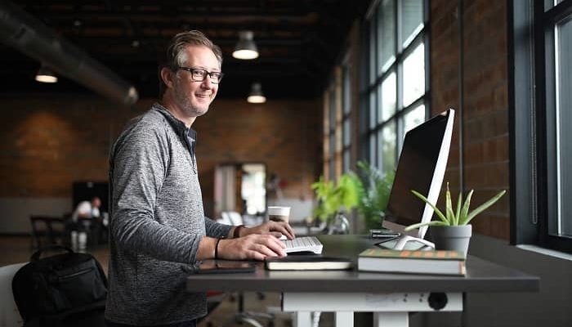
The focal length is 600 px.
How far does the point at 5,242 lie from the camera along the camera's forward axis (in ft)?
45.0

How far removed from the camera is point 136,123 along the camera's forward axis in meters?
1.84

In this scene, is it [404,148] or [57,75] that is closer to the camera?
[404,148]

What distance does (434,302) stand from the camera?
57.9 inches

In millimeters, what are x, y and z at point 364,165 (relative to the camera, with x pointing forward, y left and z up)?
(5984, -786, -20)

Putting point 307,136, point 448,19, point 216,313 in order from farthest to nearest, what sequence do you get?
point 307,136 > point 216,313 > point 448,19

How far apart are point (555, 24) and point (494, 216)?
3.12 feet

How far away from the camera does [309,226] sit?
22.2ft

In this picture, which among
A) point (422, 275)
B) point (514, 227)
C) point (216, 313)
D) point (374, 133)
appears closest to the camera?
point (422, 275)

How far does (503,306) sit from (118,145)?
1871 millimetres

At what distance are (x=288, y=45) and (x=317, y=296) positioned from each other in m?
10.8

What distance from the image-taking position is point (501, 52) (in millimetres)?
2900

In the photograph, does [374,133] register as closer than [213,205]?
Yes

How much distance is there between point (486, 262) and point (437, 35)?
8.99 feet

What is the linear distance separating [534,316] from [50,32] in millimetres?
7528

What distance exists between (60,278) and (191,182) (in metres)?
1.10

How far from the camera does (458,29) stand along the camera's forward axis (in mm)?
3576

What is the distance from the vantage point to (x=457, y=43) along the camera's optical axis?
12.0 ft

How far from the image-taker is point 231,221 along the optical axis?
22.6 feet

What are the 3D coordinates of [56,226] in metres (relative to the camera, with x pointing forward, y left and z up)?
(15.58, 5.95, -1.62)

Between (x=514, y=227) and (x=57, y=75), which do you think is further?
(x=57, y=75)

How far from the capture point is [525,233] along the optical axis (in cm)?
268

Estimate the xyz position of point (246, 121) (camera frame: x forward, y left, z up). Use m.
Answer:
(15.41, 1.02, 1.08)
